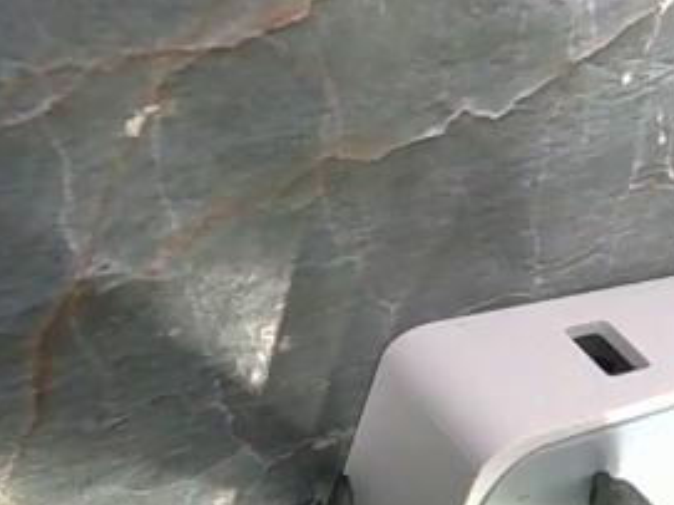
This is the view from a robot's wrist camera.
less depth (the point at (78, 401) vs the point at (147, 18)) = The point at (147, 18).
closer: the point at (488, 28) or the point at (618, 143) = The point at (488, 28).
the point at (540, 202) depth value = 13.5 cm.
